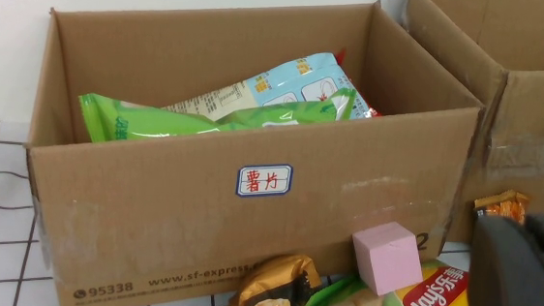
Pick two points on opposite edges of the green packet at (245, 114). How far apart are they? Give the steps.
Real span ≈ 19.9 cm
Edges: (85, 118), (351, 112)
Apparent span = sqrt((351 - 85)^2 + (118 - 112)^2) = 266 px
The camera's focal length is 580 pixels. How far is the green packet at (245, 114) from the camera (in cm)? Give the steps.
Distance from the camera = focal length * real span / apparent span = 580 * 19.9 / 266 = 43.4 cm
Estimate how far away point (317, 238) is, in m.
0.443
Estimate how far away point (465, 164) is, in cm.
45.9
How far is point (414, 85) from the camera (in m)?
0.528
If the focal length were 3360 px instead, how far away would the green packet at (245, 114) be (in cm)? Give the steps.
Distance from the camera = focal length * real span / apparent span = 3360 * 19.9 / 266 = 251.4 cm
